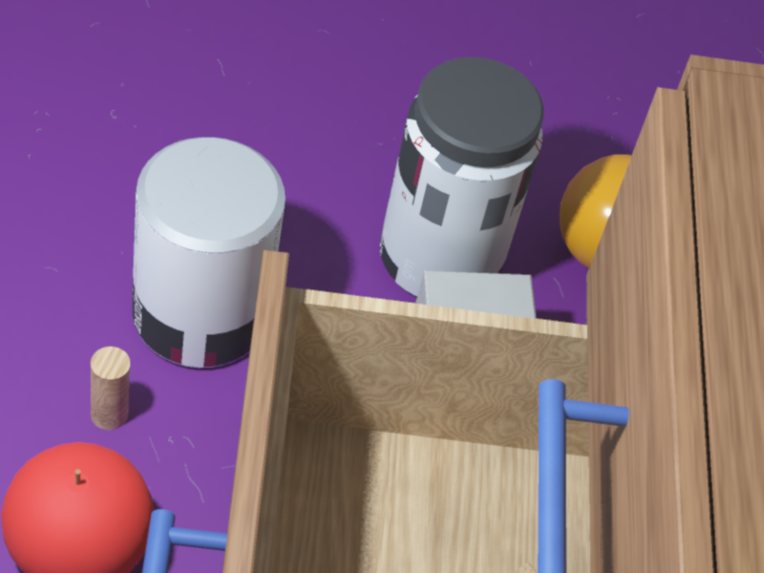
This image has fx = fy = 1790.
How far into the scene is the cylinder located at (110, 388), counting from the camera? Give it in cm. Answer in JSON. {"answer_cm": 89.6}
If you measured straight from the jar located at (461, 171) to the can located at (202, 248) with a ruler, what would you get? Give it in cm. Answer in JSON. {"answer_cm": 14.0}
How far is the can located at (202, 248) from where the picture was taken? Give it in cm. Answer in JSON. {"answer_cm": 87.1}
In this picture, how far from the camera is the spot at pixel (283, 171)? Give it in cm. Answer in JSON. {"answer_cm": 104.6}
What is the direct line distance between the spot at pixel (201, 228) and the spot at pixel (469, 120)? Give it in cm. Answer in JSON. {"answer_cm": 14.8}
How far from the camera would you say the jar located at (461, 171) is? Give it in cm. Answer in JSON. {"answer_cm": 91.1}
